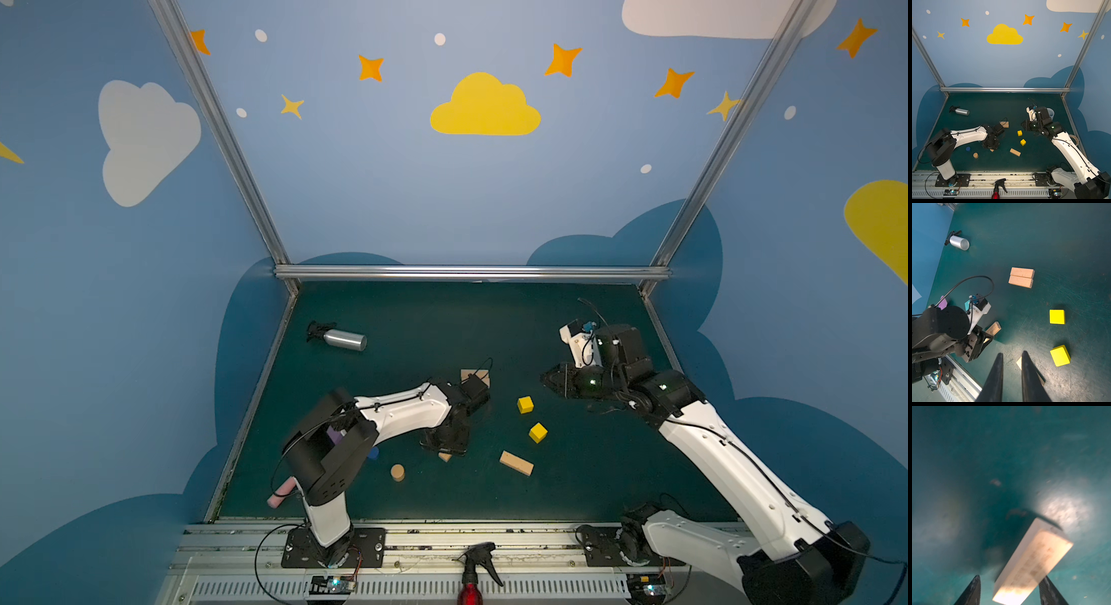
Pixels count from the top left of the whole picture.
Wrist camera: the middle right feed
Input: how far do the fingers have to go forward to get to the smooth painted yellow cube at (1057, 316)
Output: Something like 14.2 centimetres.
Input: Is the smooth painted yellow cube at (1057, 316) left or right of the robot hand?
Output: Right for the smooth painted yellow cube at (1057, 316).
